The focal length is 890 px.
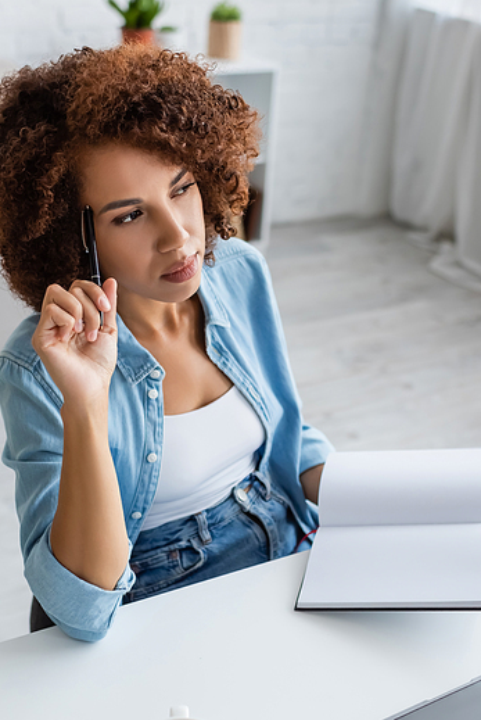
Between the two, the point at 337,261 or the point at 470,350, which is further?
the point at 337,261

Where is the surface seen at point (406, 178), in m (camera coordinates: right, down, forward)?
(0.73, -0.79, 3.93)

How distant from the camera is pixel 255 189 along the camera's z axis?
3.40 metres

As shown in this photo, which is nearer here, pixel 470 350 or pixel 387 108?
pixel 470 350

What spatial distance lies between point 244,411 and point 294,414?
0.10 m

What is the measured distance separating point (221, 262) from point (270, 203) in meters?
2.61

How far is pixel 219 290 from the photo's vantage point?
1.25m

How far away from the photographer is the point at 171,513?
44.0 inches

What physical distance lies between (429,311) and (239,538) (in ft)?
7.23

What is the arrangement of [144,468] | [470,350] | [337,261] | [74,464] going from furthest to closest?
[337,261] > [470,350] > [144,468] > [74,464]

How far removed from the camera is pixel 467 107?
3.55 meters

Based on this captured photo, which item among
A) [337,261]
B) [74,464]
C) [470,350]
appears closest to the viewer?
[74,464]

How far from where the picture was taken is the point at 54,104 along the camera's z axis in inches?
40.1

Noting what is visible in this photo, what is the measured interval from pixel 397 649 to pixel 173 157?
58 cm

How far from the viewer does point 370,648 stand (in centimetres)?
83

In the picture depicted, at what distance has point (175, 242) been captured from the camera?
3.28 ft

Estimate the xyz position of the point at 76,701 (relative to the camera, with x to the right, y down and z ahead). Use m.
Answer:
(-0.14, 0.30, 0.77)

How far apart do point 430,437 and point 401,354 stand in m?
0.51

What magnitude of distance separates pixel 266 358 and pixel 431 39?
277 centimetres

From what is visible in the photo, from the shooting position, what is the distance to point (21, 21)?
3115mm

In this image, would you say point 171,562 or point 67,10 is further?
point 67,10

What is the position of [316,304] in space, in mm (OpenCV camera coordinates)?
(273, -198, 3209)

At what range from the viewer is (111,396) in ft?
3.41
